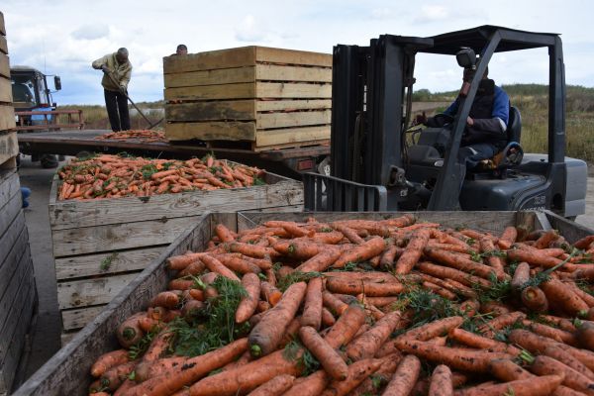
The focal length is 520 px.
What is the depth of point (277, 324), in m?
2.20
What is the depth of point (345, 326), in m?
2.30
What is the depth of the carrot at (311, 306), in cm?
244.3
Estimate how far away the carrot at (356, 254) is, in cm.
328.5
